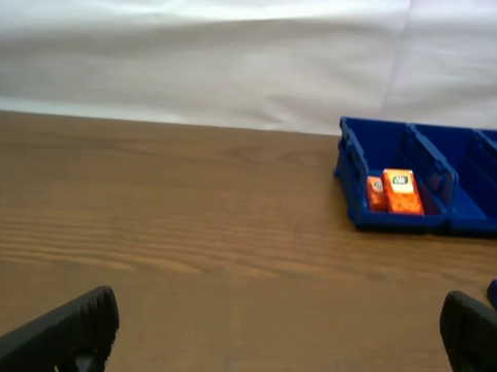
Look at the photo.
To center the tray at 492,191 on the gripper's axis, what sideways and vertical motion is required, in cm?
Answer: right by 26.4 cm, down by 12.4 cm
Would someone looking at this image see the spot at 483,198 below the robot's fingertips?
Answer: no
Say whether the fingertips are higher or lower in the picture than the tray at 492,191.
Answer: lower
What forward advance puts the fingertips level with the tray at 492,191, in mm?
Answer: ~329 mm
